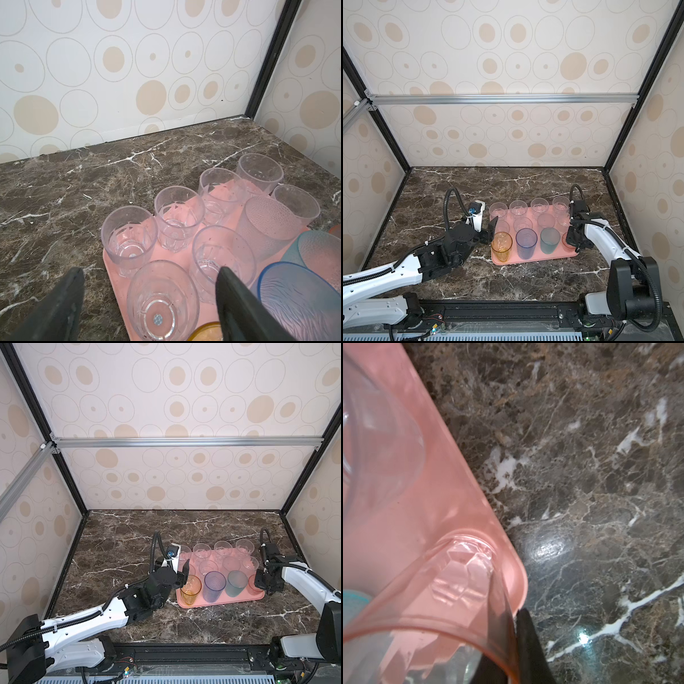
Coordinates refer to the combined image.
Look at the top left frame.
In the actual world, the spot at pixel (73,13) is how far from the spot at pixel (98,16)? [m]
0.052 m.

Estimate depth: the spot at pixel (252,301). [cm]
7.4 cm.

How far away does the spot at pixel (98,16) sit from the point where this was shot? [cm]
42.6 cm.

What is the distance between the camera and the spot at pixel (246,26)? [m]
0.615 m.

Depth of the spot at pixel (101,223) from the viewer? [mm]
382 mm.

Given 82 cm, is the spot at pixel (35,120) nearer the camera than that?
Yes.

